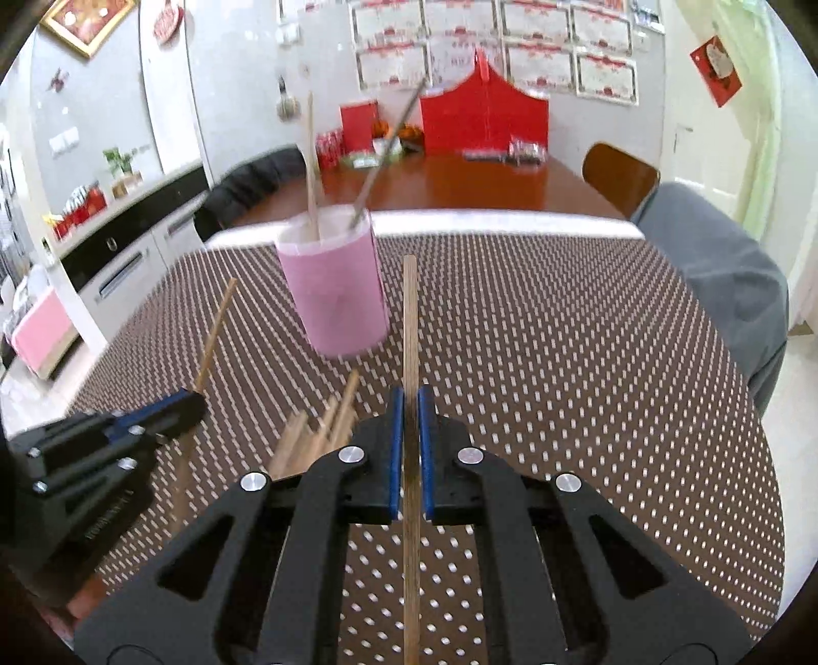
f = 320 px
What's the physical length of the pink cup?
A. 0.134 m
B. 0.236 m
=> A
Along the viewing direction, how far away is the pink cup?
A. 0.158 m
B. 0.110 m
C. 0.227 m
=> C
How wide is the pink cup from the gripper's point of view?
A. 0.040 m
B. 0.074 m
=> B
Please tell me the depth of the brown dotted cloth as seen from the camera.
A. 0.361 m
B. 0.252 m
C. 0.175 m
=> B
